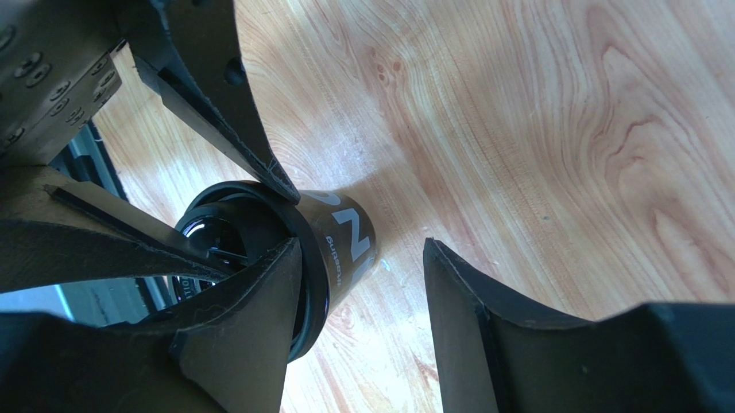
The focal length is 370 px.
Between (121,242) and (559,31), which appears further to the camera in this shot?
(559,31)

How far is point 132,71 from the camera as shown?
12.79 inches

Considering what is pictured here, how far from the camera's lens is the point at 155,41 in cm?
8.1

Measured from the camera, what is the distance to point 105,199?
11.2 centimetres

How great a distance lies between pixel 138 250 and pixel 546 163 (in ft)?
0.627

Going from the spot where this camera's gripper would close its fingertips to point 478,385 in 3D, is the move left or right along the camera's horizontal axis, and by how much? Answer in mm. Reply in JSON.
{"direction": "right", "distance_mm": 25}

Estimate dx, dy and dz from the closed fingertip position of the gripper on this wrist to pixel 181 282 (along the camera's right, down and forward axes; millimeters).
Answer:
(-83, 18, 20)

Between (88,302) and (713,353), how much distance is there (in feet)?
1.603

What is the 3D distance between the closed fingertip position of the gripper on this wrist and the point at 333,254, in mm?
25

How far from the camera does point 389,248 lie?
0.243 m

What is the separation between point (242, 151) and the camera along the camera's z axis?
12.2 centimetres

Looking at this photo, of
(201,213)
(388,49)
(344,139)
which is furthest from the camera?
(344,139)

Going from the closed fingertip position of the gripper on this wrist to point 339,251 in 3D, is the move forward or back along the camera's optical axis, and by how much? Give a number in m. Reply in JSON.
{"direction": "forward", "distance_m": 0.028}

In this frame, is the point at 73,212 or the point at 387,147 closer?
the point at 73,212

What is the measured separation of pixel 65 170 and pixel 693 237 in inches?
19.81

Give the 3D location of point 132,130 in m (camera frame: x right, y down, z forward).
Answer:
(-0.210, -0.068, 0.335)

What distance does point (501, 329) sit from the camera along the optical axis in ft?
0.209

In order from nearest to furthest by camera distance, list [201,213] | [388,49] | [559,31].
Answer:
1. [201,213]
2. [559,31]
3. [388,49]

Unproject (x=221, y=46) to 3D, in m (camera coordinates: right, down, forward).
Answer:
(-0.034, -0.038, 0.089)

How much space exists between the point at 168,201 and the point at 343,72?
199 mm

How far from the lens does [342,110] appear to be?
245 millimetres

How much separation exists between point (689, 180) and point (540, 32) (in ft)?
0.333

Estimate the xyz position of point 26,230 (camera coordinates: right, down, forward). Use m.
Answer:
(-0.067, 0.005, 0.073)

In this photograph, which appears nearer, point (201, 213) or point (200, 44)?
point (200, 44)

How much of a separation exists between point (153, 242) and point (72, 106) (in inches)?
1.80

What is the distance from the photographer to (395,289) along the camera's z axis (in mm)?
245

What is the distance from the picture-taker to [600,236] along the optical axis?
0.192 m
